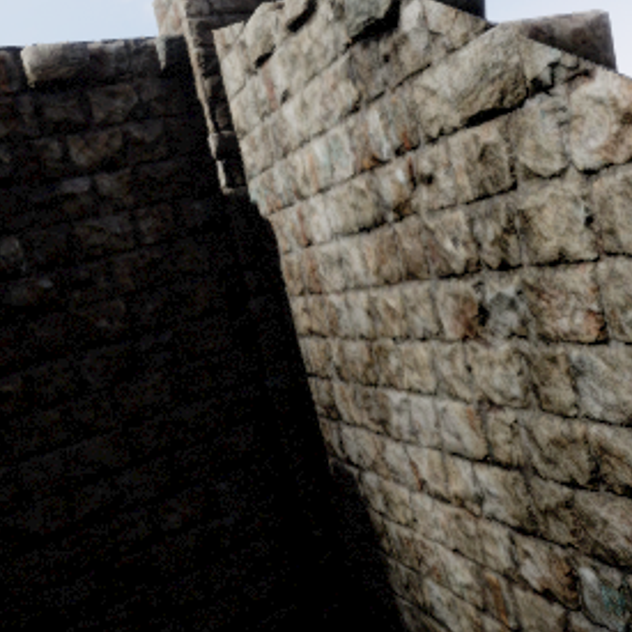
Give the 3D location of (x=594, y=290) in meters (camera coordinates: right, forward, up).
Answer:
(1.57, 3.90, 0.14)

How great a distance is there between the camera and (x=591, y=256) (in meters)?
3.86

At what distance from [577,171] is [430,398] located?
2634mm

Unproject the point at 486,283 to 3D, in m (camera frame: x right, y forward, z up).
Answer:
(1.17, 4.84, 0.22)

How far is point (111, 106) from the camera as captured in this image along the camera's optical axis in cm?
895

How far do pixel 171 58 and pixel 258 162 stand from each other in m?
1.71

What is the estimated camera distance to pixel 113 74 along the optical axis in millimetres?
8959

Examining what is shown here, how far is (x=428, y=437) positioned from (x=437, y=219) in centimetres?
197

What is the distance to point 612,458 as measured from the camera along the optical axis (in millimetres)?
4068

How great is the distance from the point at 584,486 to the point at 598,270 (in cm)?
142

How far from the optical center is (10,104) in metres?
8.63

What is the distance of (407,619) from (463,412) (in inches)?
132

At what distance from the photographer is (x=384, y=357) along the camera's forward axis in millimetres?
6592

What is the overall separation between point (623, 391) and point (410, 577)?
4.21 metres

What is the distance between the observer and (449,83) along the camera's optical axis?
4719 mm

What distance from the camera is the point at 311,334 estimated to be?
324 inches

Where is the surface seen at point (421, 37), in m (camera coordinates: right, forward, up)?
(0.74, 4.89, 1.87)

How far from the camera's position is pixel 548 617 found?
5076 mm
